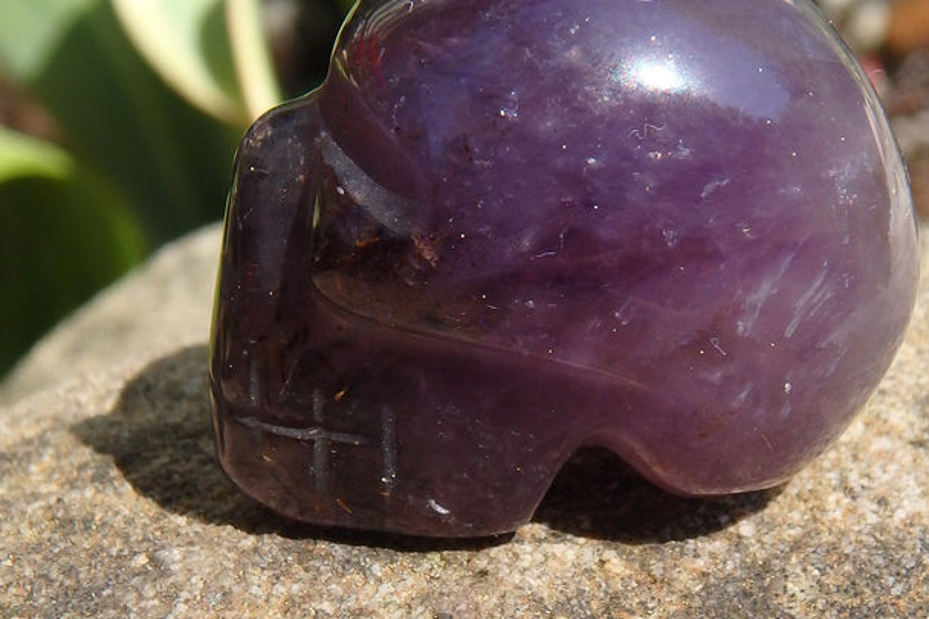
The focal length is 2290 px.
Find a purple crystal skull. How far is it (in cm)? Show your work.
Position in the image: (555, 236)
Endpoints: (217, 379), (874, 104)
Span in the image = sqrt((874 - 217)^2 + (379 - 104)^2) = 712 px
Actual span: about 3.6 cm
Distance from the camera = focal length * actual span / span in the image = 2290 * 3.6 / 712 = 11.6 cm
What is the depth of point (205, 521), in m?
0.12
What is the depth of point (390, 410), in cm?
11.8
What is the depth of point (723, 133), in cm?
11.4
